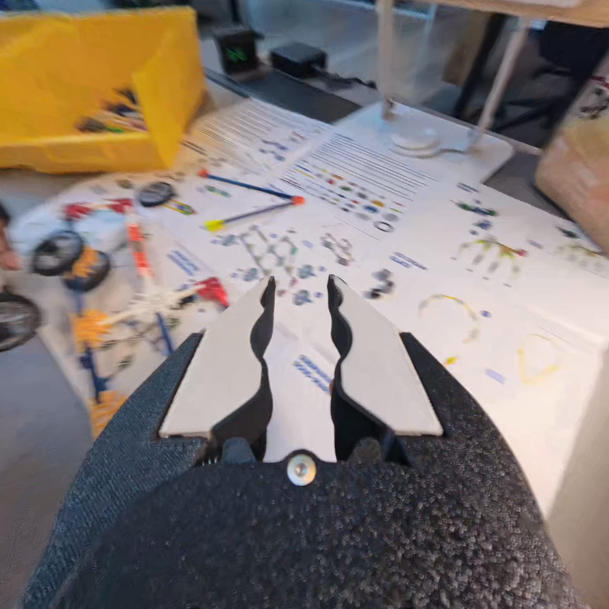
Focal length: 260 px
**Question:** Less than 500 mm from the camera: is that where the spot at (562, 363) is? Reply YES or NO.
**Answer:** YES.

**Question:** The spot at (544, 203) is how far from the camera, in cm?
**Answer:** Approx. 28.7 cm.

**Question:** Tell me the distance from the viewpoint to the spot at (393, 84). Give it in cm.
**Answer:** Approx. 200.3 cm.

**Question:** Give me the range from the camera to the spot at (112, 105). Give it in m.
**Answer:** Approx. 0.449 m.

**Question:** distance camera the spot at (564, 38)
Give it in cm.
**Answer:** Approx. 117.9 cm.

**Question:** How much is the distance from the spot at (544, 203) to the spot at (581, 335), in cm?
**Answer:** Approx. 16.6 cm.

